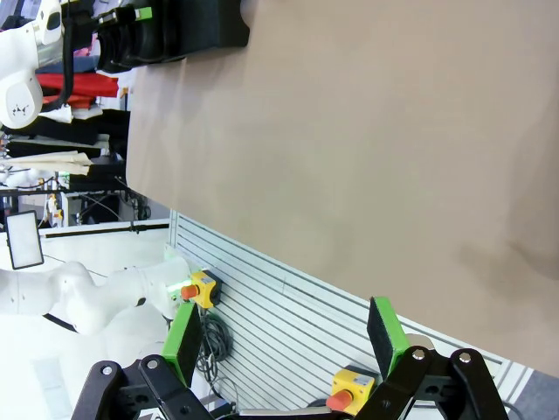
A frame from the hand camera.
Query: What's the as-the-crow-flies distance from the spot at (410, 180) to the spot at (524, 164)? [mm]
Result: approximately 140mm
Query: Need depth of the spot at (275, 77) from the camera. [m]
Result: approximately 0.483m
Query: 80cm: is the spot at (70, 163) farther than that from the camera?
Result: yes
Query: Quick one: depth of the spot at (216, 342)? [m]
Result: approximately 0.851m
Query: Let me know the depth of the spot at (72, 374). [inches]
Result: approximately 64.5in
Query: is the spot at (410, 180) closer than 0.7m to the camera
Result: yes
